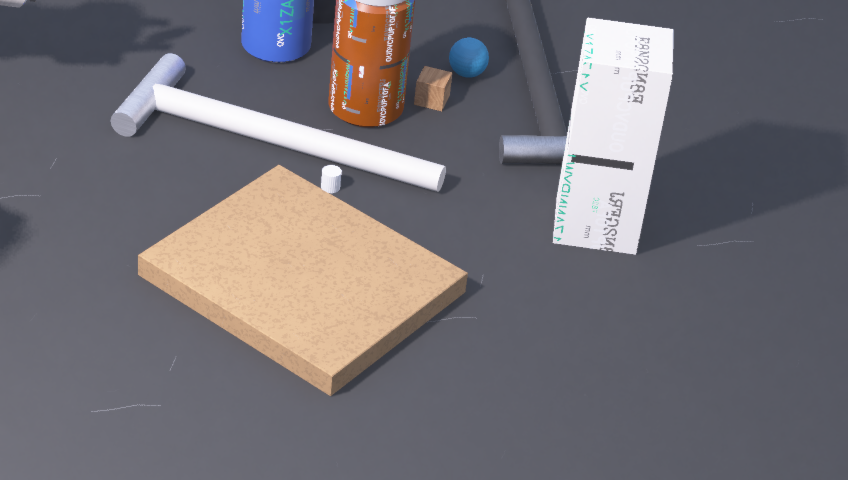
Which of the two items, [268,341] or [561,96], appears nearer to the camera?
[268,341]

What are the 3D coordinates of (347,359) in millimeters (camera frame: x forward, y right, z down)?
(1675, -63, 98)

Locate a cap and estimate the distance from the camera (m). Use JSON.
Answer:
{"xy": [331, 179], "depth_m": 1.873}

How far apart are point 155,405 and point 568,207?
42.3 centimetres

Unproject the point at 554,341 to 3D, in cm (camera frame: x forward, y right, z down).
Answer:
(175.2, 11.2, 8.7)

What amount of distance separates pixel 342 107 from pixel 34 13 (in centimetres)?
35.0

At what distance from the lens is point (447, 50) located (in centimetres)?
208.4

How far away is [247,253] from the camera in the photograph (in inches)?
69.62

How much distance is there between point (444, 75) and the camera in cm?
199.8

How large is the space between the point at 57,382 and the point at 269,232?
24.4 cm

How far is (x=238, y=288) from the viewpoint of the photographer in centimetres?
173.1

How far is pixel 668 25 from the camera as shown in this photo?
216.0 centimetres

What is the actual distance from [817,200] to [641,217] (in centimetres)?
21.6

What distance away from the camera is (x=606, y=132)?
1.773 metres

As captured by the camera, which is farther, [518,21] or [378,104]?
[518,21]

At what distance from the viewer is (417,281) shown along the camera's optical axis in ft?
5.775

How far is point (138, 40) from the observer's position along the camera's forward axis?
2.047 meters
